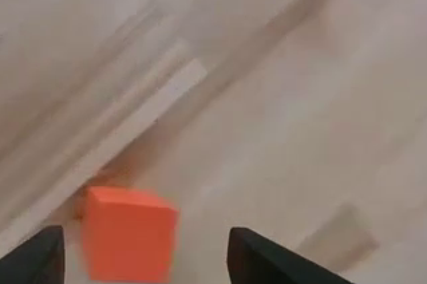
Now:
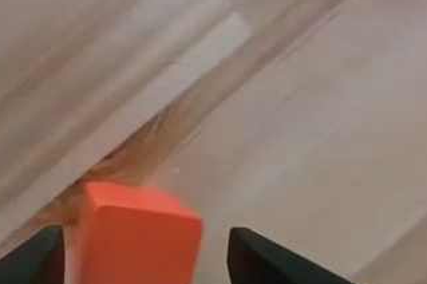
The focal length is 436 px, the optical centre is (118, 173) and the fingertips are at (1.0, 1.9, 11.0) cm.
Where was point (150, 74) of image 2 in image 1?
[134, 104]
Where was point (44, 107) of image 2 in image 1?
[57, 132]
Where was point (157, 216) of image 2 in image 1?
[147, 208]
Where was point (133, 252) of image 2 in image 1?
[131, 234]
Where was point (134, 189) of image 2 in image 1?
[126, 190]
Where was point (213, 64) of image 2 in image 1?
[180, 96]
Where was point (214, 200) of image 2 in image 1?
[187, 195]
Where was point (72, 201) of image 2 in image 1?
[79, 201]
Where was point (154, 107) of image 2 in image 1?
[138, 129]
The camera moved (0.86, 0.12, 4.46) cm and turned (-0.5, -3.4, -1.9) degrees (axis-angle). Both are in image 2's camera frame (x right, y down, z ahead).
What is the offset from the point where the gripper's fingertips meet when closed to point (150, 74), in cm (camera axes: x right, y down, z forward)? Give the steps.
In image 1: (134, 104)
Lens distortion: small
Corrected for the turn = (134, 104) rotated by (0.5, 3.4, 1.9) degrees = (162, 101)
Parallax in y = 101 - 74 = 27 px
Pixels from centre = 101 - 173 = -72 px
Depth = (focal length · move down - pixels from centre · move ahead) / parallax = (436 · 0.12 - (-72) · 4.46) / 27 = (52.32 - (-321.12)) / 27 = 373.44 / 27 = 13.8 cm
Right of the camera = (x - centre x) · depth / focal length = (150 - 118) · 13.8 / 436 = 1.0 cm
Down from the camera = (y - centre y) · depth / focal length = (74 - 173) · 13.8 / 436 = -3.1 cm
Offset = (right, down, depth) - fingertips = (1.0, -3.1, 13.8) - (1.0, 1.9, 11.0) = (0.0, -5.0, 2.8) cm
Between the fingers? no
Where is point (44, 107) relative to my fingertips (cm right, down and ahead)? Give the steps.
In image 1: (57, 132)
Lens distortion: small
Corrected for the turn = (57, 132) rotated by (0.5, 3.4, 1.9) degrees = (85, 127)
Parallax in x = 85 - 44 = 41 px
Pixels from centre = 85 - 118 = -33 px
Depth = (focal length · move right - pixels from centre · move ahead) / parallax = (436 · 0.86 - (-33) · 4.46) / 41 = (374.96 - (-147.18)) / 41 = 522.14 / 41 = 12.7 cm
Right of the camera = (x - centre x) · depth / focal length = (44 - 118) · 12.7 / 436 = -2.2 cm
Down from the camera = (y - centre y) · depth / focal length = (107 - 173) · 12.7 / 436 = -1.9 cm
Offset = (right, down, depth) - fingertips = (-2.2, -1.9, 12.7) - (1.0, 1.9, 11.0) = (-3.2, -3.8, 1.7) cm
Between the fingers? no
